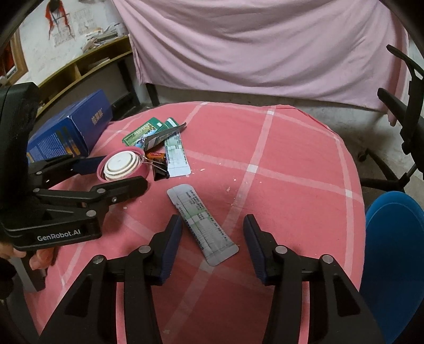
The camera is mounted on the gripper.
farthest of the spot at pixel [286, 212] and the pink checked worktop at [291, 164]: pink checked worktop at [291, 164]
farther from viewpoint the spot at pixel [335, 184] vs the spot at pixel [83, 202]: spot at pixel [335, 184]
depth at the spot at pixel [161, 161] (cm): 17.0
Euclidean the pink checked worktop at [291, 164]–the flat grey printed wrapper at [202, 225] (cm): 10.4
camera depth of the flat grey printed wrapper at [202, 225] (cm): 11.6
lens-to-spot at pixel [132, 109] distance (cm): 136.0
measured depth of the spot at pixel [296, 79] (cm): 66.7
